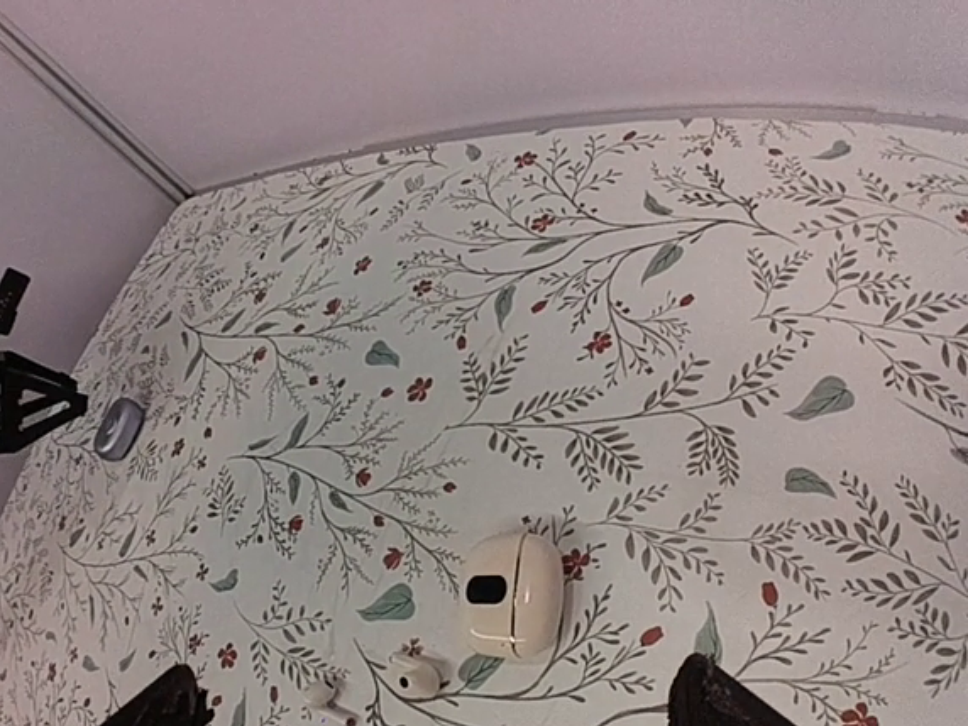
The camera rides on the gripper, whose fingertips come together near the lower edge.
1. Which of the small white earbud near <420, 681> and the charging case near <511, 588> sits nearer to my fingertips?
The charging case
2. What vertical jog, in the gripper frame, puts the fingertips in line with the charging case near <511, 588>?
2.9 inches down
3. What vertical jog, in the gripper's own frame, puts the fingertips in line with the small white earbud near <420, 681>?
4.8 inches down
